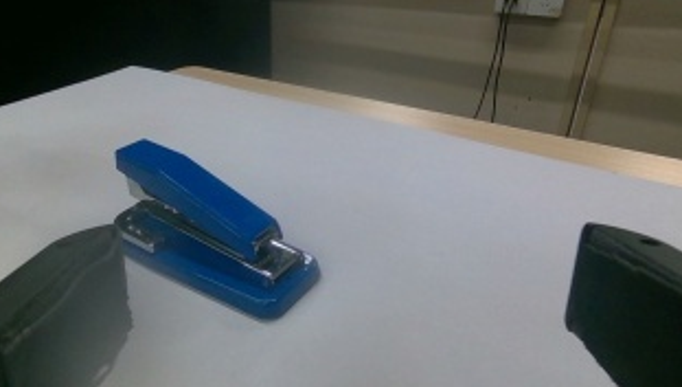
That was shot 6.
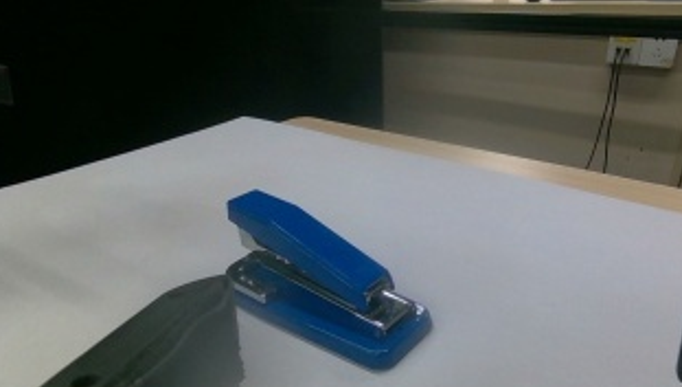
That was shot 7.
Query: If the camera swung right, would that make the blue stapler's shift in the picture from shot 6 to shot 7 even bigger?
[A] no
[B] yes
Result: A
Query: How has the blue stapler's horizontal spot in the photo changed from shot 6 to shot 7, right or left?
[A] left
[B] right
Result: B
